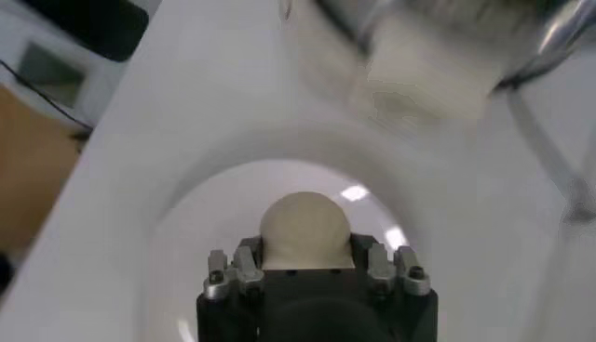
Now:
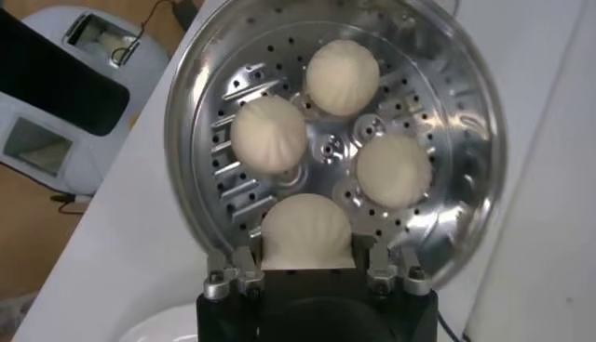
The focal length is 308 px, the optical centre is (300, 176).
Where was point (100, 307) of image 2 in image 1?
[150, 173]
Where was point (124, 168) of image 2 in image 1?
[172, 14]
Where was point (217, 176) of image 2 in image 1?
out of view
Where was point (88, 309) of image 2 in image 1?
[137, 175]
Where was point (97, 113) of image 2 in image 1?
[115, 35]
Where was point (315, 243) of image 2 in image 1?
moved
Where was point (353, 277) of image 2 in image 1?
on the gripper
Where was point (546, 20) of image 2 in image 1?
out of view
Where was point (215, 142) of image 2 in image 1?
out of view
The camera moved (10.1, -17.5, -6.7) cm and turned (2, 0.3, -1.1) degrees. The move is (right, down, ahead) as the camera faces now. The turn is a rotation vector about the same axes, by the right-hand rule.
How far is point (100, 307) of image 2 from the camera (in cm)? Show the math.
Same point in image 1: (150, 173)
Lens distortion: small
Corrected for the turn = (150, 173) rotated by (-2, -0.3, 1.1) degrees = (148, 181)
Disparity in y = 181 - 307 = -126 px
Pixels from centre = 181 - 176 = 5 px
Depth = (focal length * move down - pixels from centre * move ahead) / disparity = (308 * (-17.5) - 5 * (-6.7)) / (-126) = (-5390 - (-33.5)) / (-126) = -5356.5 / (-126) = 42.5 cm
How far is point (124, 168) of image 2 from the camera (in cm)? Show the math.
Same point in image 1: (172, 14)
Lens distortion: small
Corrected for the turn = (172, 14) rotated by (-2, -0.3, 1.1) degrees = (175, 25)
Disparity in y = 25 - 168 = -143 px
Pixels from centre = 25 - 176 = -151 px
Depth = (focal length * move down - pixels from centre * move ahead) / disparity = (308 * (-17.5) - (-151) * (-6.7)) / (-143) = (-5390 - 1011.7) / (-143) = -6401.7 / (-143) = 44.8 cm
